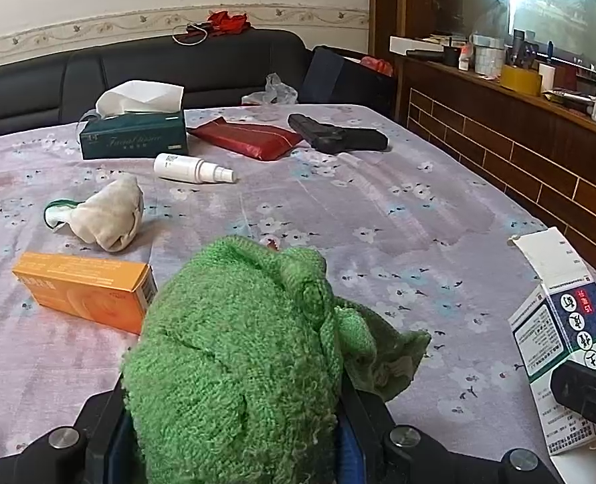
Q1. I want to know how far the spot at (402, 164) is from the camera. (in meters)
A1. 0.535

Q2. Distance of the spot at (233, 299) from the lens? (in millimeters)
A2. 88

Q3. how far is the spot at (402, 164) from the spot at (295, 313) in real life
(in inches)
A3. 19.0

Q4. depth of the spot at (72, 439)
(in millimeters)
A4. 66

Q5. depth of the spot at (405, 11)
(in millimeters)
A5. 1280

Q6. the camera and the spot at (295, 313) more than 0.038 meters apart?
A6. yep

